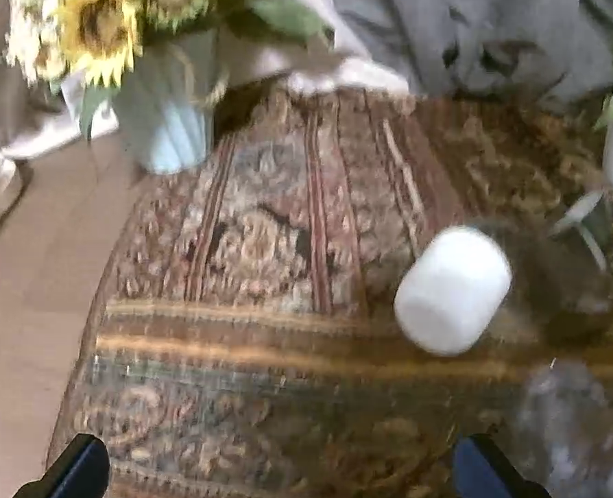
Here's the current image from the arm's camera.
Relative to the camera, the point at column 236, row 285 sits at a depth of 13.2 in.
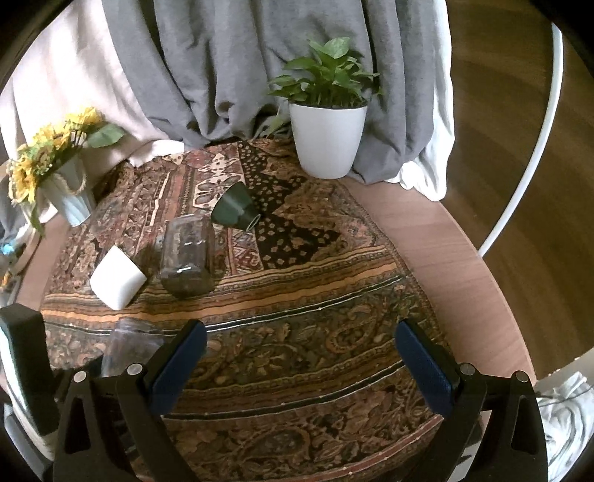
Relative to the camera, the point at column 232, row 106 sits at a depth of 14.9 in.
